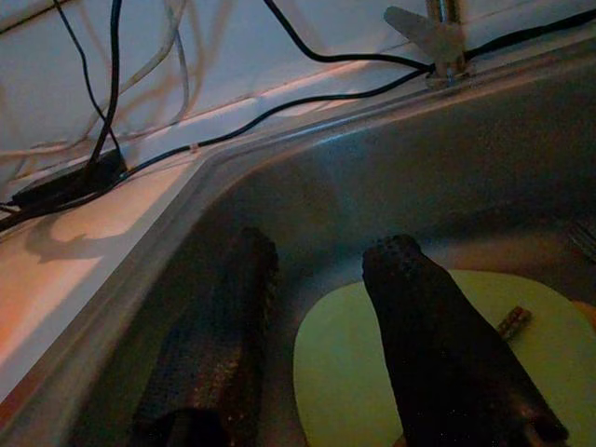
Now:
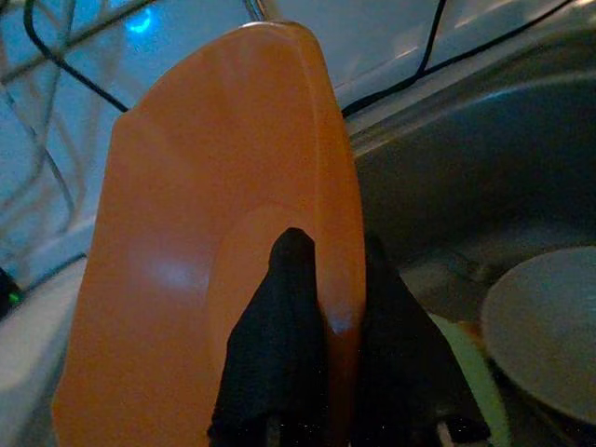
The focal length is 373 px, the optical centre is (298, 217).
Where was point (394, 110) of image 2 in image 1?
[555, 47]
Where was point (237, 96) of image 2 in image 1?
out of view
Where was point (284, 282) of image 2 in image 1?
on the gripper
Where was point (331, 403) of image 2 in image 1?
on the gripper
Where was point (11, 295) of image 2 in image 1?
[119, 173]
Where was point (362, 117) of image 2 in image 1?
[511, 53]
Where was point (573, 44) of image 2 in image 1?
out of view
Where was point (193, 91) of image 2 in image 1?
out of view
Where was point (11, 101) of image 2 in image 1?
out of view
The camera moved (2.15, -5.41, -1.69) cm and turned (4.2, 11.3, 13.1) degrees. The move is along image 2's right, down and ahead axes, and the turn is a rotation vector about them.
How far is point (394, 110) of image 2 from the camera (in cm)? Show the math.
Match in image 1: (555, 47)
Lens distortion: small
Corrected for the turn = (555, 47) rotated by (-4.2, -11.3, -13.1) degrees = (418, 54)
Shift in y = 54 - 110 = -56 px
Pixels from centre = 54 - 217 = -163 px
Depth = (focal length · move down - pixels from centre · move ahead) / shift = (373 · (-5.41) - (-163) · (-1.69)) / (-56) = (-2017.93 - 275.47) / (-56) = -2293.4 / (-56) = 41.0 cm
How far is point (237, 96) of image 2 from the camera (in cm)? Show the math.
Match in image 1: out of view, so can't triangulate
Depth by eye ≈ 14.5 cm
